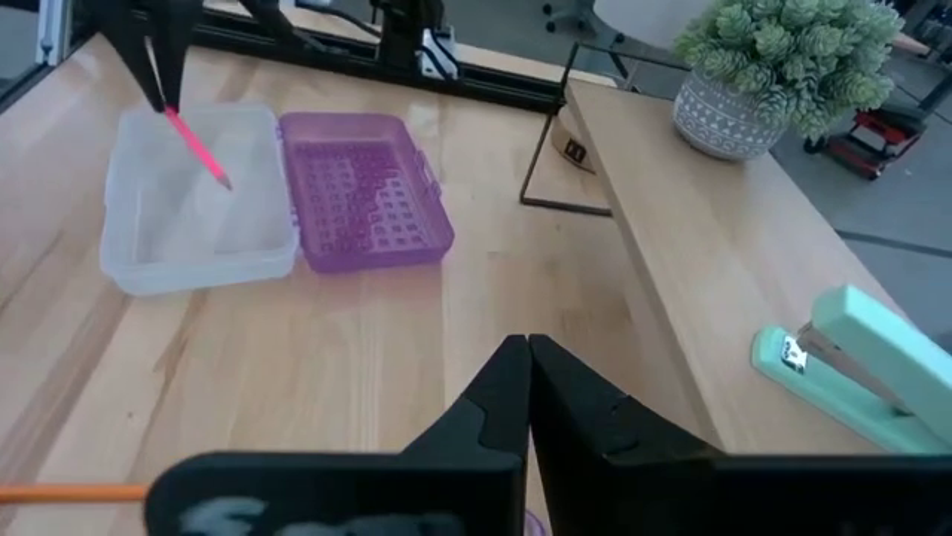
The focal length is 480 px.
**Where does the orange pencil at (x=37, y=492) sit, left or right, with respect to the gripper? Reply in plain English.**
Easy: left.

**In the wrist image, what vertical offset does the orange pencil at (x=37, y=492) have from the end effector's pointing axis (centimeters)? Reply in plain English.**
You need 14.7 cm down.

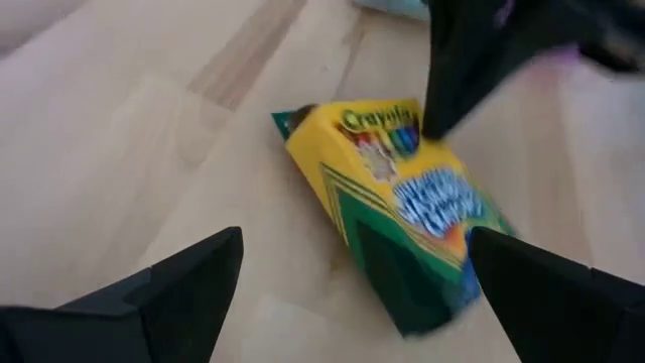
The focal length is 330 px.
**Where does the yellow-green crayon box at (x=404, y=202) sit, left or right, with respect to the gripper? Reply in plain English.**
Easy: right.

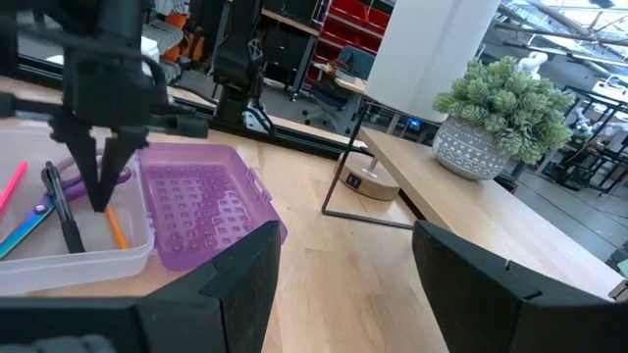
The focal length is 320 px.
**Where does the pink pencil sit, left or right, with respect to the gripper? Reply in plain English.**
Easy: left.

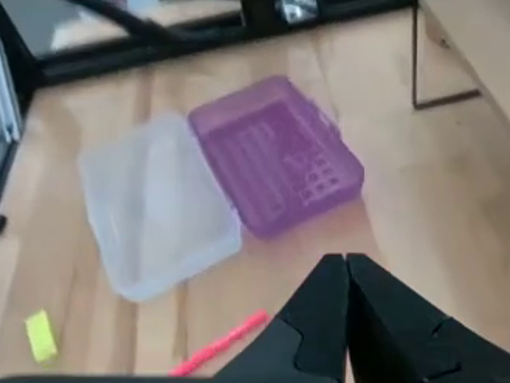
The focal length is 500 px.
**Where does the pink pencil sit, left or right, with respect to the gripper? Reply in plain English.**
Easy: left.

